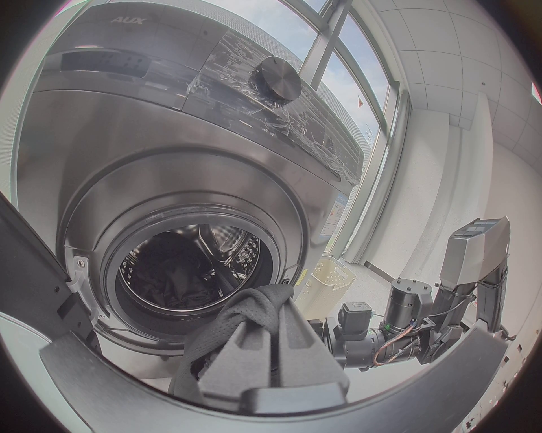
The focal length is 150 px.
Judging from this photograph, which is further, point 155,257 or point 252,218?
point 155,257

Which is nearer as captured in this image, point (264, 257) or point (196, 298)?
point (264, 257)

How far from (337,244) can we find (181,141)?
2092 millimetres

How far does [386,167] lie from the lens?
65.82 inches

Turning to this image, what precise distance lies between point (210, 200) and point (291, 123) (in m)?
0.143

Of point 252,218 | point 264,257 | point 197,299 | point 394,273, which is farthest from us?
point 394,273

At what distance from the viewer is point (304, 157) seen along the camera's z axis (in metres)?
0.209

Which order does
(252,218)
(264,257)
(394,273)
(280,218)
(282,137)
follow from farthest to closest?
(394,273), (264,257), (280,218), (252,218), (282,137)

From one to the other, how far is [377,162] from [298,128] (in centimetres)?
212.0

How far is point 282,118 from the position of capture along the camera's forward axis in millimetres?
160

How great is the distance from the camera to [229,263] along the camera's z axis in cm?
58.9

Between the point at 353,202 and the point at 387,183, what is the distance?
61.0 cm

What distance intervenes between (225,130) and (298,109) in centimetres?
10.6

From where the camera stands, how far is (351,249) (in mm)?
1886

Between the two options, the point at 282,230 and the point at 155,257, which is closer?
the point at 282,230

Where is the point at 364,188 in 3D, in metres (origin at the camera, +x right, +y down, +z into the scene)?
(1.228, -0.359, 1.715)

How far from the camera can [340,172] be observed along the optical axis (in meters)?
0.272

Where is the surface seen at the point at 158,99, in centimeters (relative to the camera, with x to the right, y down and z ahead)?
(-10.3, -10.7, 9.0)

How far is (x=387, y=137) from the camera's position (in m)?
1.569

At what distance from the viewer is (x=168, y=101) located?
0.314ft

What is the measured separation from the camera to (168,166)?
0.130 metres

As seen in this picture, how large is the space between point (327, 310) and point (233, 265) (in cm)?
66.3

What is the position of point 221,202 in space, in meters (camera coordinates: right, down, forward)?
(-0.064, -0.018, 0.183)
